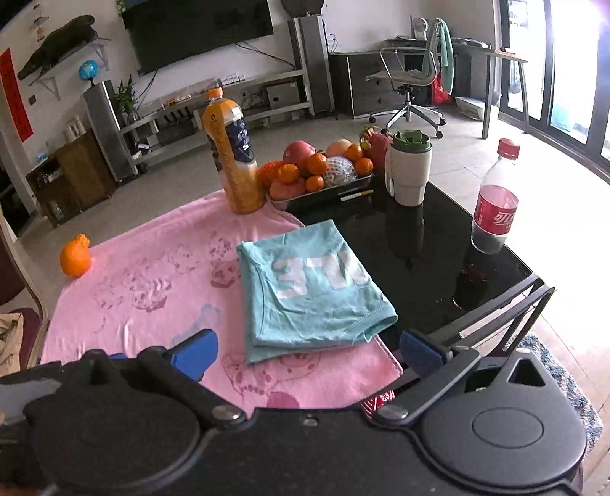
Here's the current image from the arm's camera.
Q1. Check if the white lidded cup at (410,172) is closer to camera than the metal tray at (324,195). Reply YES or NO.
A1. YES

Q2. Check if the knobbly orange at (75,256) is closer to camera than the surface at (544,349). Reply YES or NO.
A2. YES

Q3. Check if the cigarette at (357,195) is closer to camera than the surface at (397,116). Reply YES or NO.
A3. YES

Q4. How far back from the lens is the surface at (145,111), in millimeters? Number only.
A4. 1828

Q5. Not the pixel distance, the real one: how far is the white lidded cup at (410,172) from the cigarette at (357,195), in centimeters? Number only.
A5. 14.2

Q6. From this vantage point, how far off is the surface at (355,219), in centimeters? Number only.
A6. 55.8

